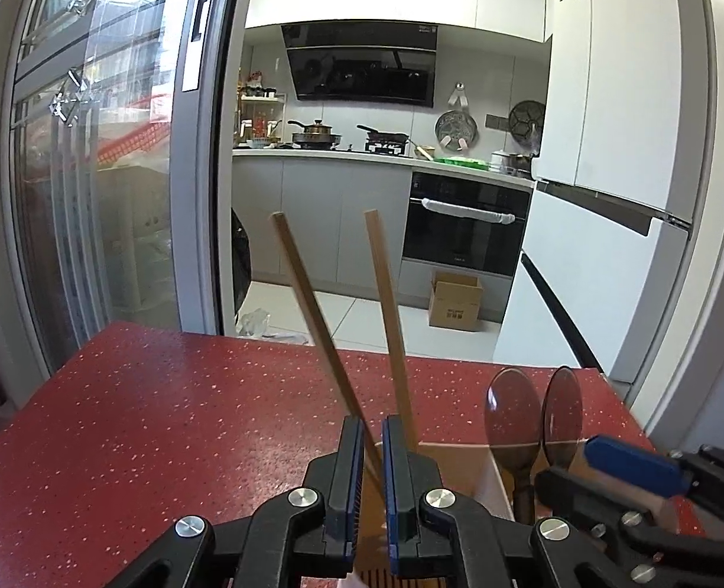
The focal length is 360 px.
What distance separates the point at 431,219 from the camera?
1792mm

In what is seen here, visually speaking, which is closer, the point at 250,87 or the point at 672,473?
the point at 672,473

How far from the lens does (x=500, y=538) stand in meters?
0.063

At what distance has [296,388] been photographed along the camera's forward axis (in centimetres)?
39.2

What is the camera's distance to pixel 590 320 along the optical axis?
0.603 meters

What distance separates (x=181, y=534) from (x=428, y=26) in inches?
83.65

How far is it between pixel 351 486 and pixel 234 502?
221mm

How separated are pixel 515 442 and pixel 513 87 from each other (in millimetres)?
2365

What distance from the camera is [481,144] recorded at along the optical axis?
2.048 metres

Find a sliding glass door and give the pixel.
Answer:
(123,165)

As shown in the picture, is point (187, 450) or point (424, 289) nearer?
point (187, 450)

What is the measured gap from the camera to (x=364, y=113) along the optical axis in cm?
213.2

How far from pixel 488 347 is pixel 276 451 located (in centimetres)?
150.9

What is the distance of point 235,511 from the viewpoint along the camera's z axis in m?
0.234

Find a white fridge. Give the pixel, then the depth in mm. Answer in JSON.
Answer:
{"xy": [607, 165], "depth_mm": 584}

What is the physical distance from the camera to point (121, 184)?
545 mm

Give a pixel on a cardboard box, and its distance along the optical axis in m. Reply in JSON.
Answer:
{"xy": [454, 301], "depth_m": 1.731}

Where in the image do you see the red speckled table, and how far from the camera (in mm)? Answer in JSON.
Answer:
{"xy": [135, 413], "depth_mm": 315}

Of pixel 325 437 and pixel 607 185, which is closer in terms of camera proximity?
pixel 325 437

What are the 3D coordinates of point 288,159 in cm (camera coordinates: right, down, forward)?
(-39.4, -72.6, 184.6)

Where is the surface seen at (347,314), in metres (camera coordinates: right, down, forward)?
(-0.072, 0.102, 1.849)
